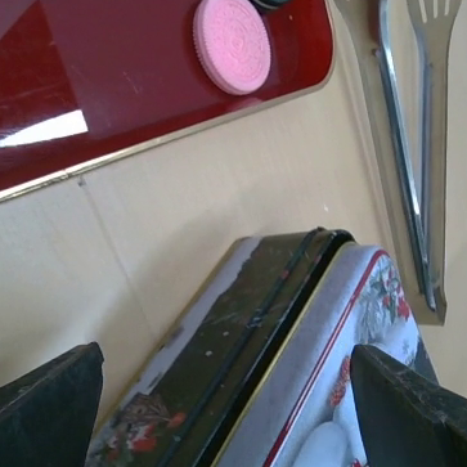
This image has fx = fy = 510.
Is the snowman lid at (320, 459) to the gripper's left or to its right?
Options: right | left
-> right
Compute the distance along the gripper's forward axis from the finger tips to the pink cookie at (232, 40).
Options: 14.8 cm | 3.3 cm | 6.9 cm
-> 14.8 cm
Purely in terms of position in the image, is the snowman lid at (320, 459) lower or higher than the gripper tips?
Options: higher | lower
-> lower
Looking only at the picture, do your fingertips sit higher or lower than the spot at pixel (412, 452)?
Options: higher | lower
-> higher
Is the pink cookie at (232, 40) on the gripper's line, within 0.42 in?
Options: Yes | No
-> No
